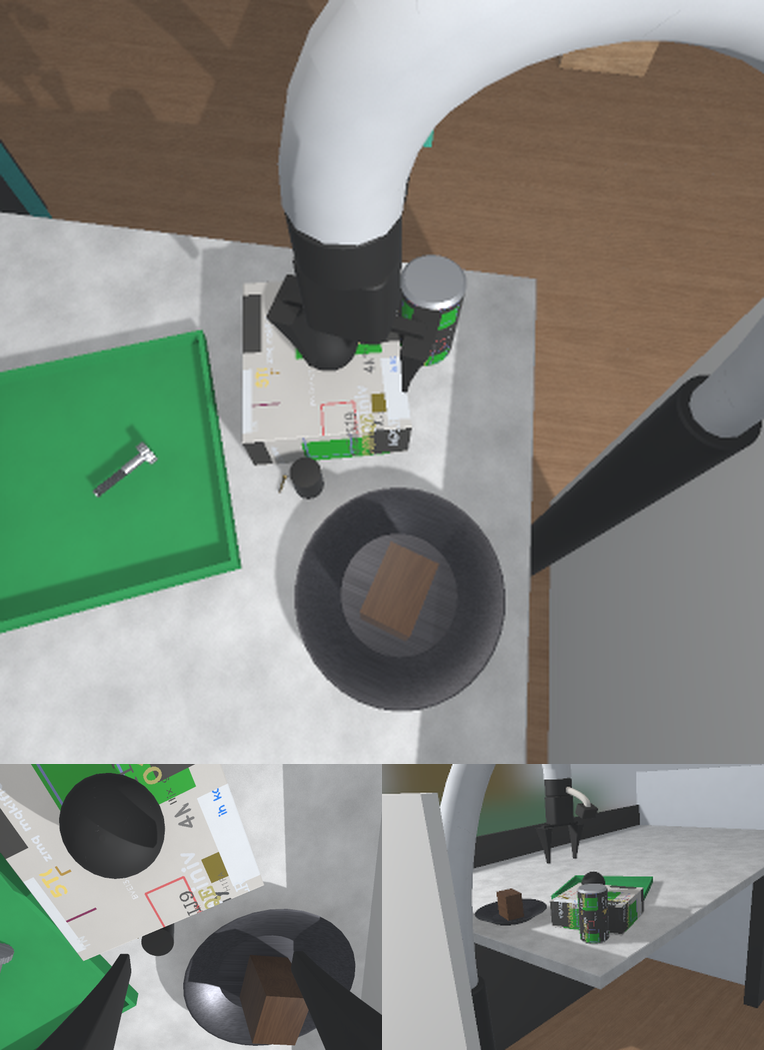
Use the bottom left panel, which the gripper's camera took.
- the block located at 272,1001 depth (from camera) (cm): 26
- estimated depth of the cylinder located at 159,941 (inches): 10
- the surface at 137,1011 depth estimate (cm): 35
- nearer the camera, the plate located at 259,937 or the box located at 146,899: box
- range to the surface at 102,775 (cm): 14
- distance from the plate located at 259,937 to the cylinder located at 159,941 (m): 0.11
